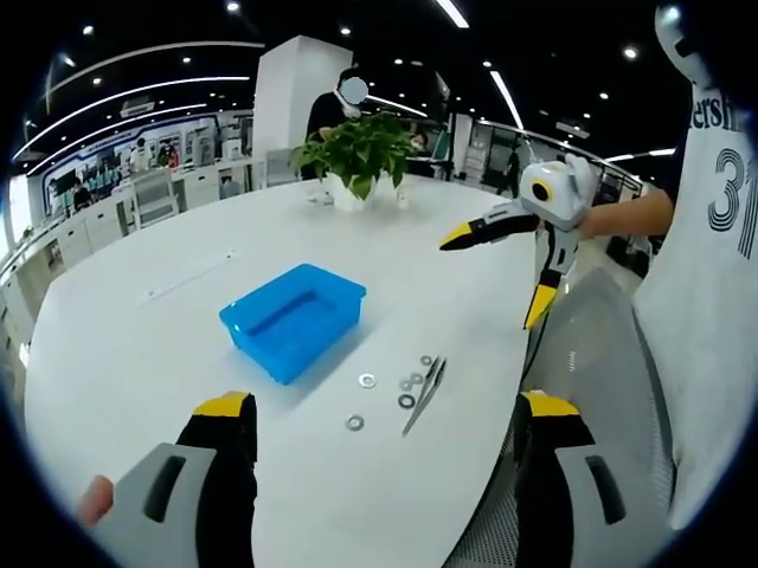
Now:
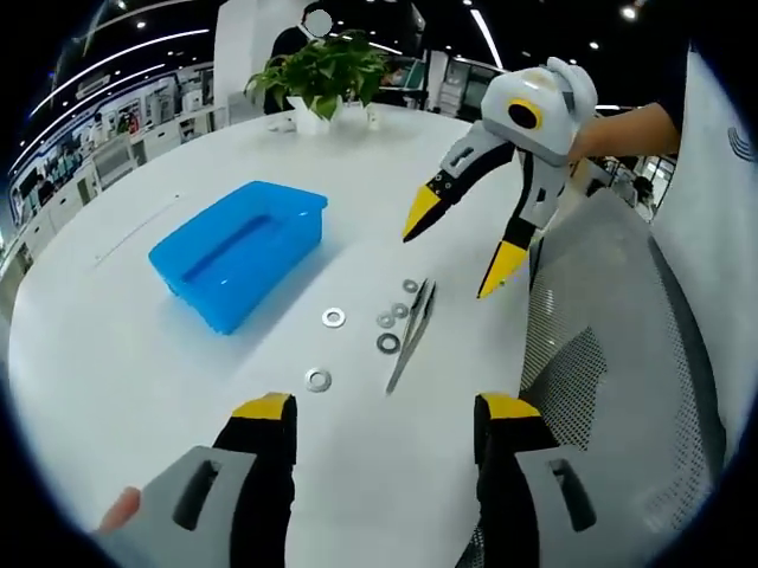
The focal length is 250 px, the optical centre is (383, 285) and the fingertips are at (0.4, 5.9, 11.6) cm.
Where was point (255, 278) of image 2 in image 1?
[310, 347]
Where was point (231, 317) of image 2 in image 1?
[289, 372]
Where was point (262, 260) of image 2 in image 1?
[317, 335]
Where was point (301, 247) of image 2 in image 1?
[343, 325]
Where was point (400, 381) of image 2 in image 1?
[414, 426]
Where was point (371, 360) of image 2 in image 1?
[393, 412]
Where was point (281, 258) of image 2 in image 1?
[329, 333]
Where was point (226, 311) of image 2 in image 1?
[286, 367]
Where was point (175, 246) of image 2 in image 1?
[242, 309]
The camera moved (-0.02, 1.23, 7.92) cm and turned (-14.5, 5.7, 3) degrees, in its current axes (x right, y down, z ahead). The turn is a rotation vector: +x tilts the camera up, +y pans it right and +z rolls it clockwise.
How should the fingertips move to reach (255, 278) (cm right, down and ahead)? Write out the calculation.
Match in image 1: (310, 347)
Lens distortion: too large to triangulate
Depth by eye ≈ 19.1 cm
Right of the camera ≈ -10.8 cm
Down from the camera ≈ -0.6 cm
From the fingertips = (right, down, depth) - fingertips = (-10.8, -0.6, 19.1) - (0.4, 5.9, 11.6) = (-11.2, -6.5, 7.5) cm
Between the fingers? no
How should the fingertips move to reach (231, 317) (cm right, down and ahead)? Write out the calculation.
Match in image 1: (289, 372)
Lens distortion: too large to triangulate
Depth by eye ≈ 17.5 cm
Right of the camera ≈ -12.3 cm
Down from the camera ≈ 2.6 cm
From the fingertips = (right, down, depth) - fingertips = (-12.3, 2.6, 17.5) - (0.4, 5.9, 11.6) = (-12.7, -3.3, 5.9) cm
Between the fingers? no
